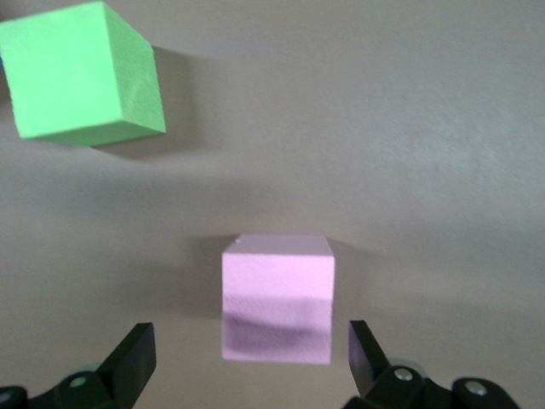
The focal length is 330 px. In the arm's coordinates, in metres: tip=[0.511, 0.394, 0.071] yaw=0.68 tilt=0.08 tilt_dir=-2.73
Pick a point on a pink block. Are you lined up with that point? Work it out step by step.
Pink block: pixel (278, 297)
Going straight down, the gripper lands at: (252, 325)
Error right in the picture ~ 0.013 m
Error up in the picture ~ 0.016 m
Picture right, in the arm's axes = (cos(yaw), sin(yaw)) = (cos(0.68), sin(0.68)) = (0.778, 0.629)
Picture up, in the arm's axes = (-sin(yaw), cos(yaw)) = (-0.629, 0.778)
Move = error right * picture right + error up * picture up = 0.013 * (0.778, 0.629) + 0.016 * (-0.629, 0.778) = (0.000, 0.021) m
Goal = tip + move = (0.511, 0.394) + (0.000, 0.021) = (0.511, 0.415) m
Length of the move = sqrt(0.000**2 + 0.021**2) = 0.021 m
Lined up (within 0.02 m)? 0.021 >= 0.02, so no
